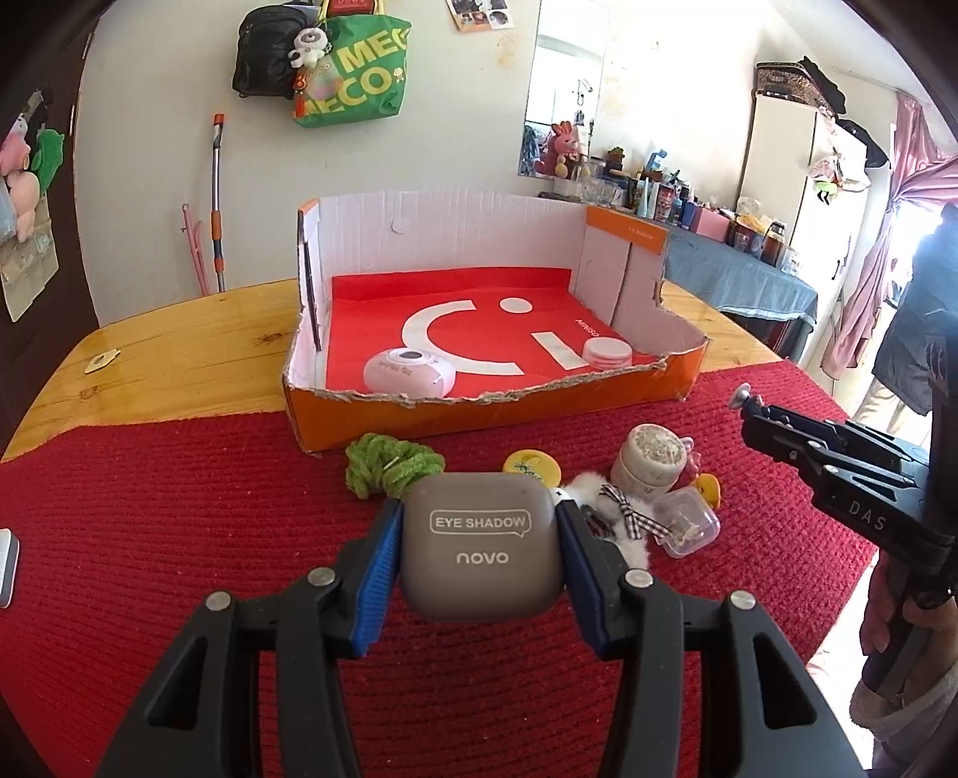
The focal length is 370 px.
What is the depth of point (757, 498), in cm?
18.4
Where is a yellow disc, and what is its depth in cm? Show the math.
Position in the image: (533, 463)
Edge pixels: (508, 456), (561, 475)
Size in the image = sqrt((561 - 508)^2 + (475 - 456)^2) = 56 px
Physical size ≈ 2.8 cm
Depth = focal length * physical size / size in the image = 370 * 2.8 / 56 = 18.5 cm
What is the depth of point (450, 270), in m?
0.344
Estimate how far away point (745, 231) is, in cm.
111.9
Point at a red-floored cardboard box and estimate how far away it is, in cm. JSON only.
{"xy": [614, 255], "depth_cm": 31.7}
